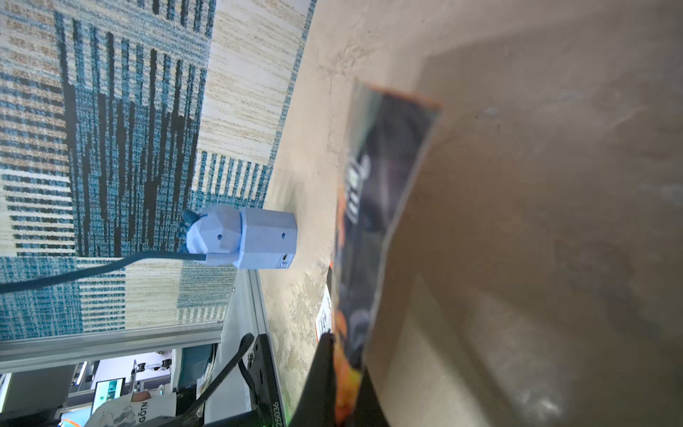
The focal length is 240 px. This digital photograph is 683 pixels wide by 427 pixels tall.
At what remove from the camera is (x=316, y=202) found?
8.79 inches

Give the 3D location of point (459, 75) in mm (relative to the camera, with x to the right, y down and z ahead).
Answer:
(56, -58, 110)

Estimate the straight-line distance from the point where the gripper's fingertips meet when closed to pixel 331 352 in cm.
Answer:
1.5

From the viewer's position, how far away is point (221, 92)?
34.8cm

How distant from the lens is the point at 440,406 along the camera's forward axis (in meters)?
0.101

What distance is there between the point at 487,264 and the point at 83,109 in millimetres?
453

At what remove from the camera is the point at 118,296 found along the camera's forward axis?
0.446 m

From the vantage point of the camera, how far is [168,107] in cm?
33.3

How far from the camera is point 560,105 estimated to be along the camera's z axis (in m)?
0.078

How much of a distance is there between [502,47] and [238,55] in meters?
0.343

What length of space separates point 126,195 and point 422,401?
0.459 m

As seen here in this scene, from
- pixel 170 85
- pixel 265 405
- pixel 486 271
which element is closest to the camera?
pixel 486 271

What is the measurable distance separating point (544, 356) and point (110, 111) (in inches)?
18.18

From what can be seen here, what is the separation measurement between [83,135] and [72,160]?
0.127 ft

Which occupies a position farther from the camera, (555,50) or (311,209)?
(311,209)

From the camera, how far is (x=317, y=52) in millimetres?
262

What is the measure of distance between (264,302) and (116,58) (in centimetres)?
33.5

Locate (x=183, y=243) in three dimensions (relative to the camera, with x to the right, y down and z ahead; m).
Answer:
(-0.287, 0.055, 0.446)

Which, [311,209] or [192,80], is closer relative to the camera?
[311,209]

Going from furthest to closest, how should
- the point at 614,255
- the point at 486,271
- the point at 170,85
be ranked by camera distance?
the point at 170,85 > the point at 486,271 > the point at 614,255

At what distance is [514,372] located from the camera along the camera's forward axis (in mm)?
81

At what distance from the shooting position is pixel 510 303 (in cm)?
8.4

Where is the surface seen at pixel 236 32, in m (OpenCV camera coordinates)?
(-0.135, -0.223, 0.319)

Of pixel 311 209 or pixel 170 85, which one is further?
pixel 170 85

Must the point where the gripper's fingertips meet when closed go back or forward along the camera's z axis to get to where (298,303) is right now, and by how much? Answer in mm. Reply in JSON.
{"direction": "forward", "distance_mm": 137}

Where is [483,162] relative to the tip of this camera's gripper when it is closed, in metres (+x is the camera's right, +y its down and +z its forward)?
(0.058, -0.069, 0.002)

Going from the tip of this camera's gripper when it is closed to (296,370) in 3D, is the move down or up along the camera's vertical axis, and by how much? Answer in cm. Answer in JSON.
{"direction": "down", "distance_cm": 8.7}
